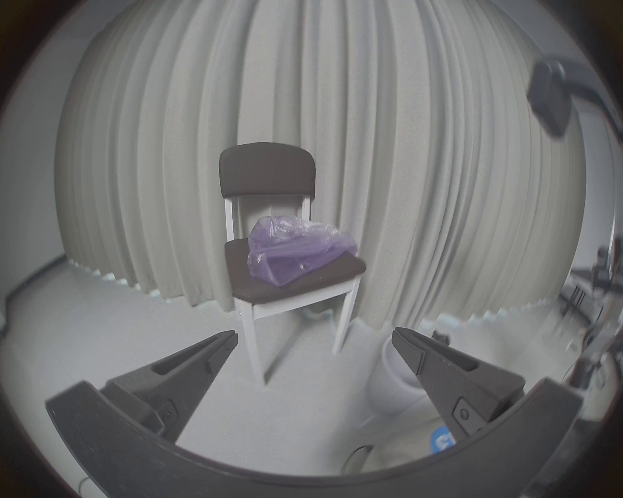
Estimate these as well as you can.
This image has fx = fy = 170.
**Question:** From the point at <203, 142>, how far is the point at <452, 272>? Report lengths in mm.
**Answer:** 1291 millimeters.

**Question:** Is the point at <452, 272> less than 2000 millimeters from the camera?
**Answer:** Yes.

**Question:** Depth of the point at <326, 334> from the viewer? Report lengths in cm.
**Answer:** 76.0 centimeters.

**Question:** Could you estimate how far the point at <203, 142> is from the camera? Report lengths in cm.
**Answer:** 50.8 centimeters.

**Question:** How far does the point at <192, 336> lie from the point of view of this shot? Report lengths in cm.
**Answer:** 62.5 centimeters.

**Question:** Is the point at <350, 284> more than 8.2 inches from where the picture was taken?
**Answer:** Yes.

